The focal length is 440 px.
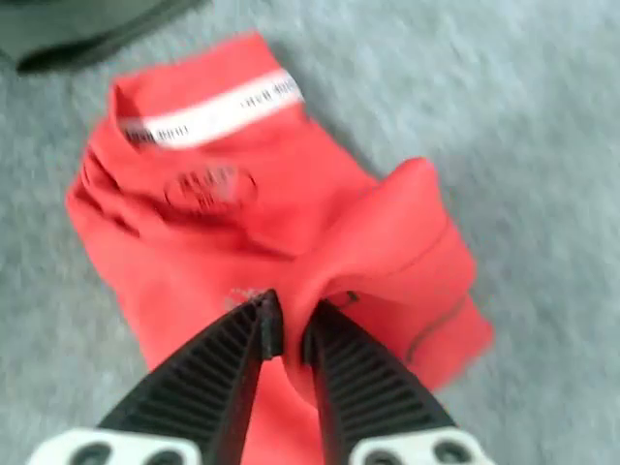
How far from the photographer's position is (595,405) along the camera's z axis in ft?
0.733

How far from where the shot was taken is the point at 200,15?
17.2 centimetres

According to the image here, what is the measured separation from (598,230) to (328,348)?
164 mm

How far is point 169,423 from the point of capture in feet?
0.261

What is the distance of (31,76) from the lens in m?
0.169

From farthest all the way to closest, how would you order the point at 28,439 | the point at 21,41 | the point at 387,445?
the point at 28,439 → the point at 21,41 → the point at 387,445

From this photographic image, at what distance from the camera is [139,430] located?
77 millimetres

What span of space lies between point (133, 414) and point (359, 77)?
14.9 cm

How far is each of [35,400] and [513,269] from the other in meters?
0.225

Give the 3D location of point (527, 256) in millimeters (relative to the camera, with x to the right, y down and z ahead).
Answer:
(97, 11, 204)

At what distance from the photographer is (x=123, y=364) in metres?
0.195

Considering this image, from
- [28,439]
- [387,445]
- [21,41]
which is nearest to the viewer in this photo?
[387,445]

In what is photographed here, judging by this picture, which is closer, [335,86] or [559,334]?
[335,86]

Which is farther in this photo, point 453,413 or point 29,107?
point 453,413

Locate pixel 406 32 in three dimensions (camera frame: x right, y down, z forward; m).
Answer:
(0.036, -0.082, 0.180)

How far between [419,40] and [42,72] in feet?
0.483

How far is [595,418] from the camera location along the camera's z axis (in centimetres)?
22.5

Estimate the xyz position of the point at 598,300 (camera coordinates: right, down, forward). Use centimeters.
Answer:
(13.5, 3.3, 21.2)

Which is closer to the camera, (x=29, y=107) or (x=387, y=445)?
(x=387, y=445)

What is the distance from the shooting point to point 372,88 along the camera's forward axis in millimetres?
183

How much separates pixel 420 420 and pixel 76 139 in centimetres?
16.6

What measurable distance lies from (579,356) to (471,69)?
0.488 ft

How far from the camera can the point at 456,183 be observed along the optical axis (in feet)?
0.637
